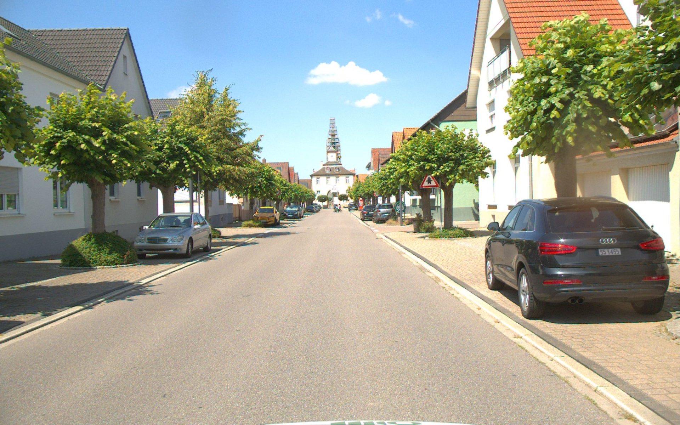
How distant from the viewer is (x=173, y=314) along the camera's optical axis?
871 cm

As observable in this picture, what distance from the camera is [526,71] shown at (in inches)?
438

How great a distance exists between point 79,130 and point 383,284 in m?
9.19

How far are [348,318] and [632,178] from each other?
11703 millimetres

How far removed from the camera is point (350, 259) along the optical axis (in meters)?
16.8

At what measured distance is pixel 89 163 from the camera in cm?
1540

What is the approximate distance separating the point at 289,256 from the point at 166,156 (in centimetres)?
769

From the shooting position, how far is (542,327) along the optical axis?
7264 millimetres

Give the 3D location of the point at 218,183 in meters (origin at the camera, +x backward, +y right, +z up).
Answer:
(-29.34, -6.52, 1.25)

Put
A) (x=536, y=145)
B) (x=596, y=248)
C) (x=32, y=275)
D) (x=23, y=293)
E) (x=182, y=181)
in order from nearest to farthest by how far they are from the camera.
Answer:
(x=596, y=248) < (x=23, y=293) < (x=536, y=145) < (x=32, y=275) < (x=182, y=181)

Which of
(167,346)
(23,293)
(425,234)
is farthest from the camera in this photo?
(425,234)

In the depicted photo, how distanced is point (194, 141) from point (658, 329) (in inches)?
769

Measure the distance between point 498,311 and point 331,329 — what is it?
276 centimetres

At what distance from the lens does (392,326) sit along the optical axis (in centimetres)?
740

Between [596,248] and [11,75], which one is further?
[11,75]

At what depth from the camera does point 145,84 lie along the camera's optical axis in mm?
29108

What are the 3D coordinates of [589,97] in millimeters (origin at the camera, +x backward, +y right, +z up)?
(-10334, 4404, 1928)

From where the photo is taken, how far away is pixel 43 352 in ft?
21.9

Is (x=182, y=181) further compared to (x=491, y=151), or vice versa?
(x=491, y=151)

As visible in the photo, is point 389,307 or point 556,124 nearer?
point 389,307

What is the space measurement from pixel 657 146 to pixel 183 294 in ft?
38.5

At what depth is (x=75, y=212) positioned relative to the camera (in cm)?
2192

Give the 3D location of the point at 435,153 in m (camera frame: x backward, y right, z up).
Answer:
(-23.85, 3.73, 2.20)
